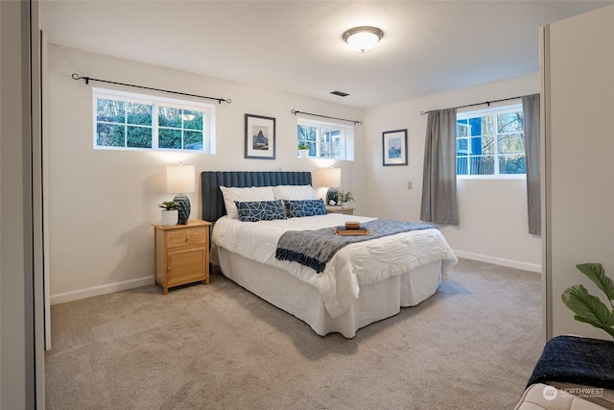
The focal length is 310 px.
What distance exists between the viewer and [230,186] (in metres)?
4.01

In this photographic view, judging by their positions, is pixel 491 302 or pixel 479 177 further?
pixel 479 177

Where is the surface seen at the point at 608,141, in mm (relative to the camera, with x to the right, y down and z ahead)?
(1484, -311, 1548)

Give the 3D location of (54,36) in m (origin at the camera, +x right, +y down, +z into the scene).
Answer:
(-2.29, -1.52, 2.85)

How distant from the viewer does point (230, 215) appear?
3.74 metres

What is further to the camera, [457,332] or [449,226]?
[449,226]

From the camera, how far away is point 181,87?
3713 mm

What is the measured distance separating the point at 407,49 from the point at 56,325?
399 centimetres

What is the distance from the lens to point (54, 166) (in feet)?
9.78

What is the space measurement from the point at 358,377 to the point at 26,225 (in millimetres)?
1764

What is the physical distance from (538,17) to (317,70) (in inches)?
83.8

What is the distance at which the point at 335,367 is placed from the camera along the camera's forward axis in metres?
1.97

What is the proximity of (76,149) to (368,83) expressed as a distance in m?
3.49

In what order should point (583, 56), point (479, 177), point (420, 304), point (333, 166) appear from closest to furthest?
point (583, 56) → point (420, 304) → point (479, 177) → point (333, 166)

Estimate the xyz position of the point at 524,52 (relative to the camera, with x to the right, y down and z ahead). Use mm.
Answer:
(2229, -1565, 3229)

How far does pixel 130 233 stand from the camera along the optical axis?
11.3 ft

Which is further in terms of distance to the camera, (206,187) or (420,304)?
(206,187)

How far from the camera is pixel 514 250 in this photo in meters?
4.16

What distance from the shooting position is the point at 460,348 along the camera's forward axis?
2189mm

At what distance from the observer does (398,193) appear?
5.43 meters

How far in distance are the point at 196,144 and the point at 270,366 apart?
298 cm

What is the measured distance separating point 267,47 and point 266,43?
0.28ft

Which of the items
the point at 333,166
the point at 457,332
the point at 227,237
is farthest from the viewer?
the point at 333,166
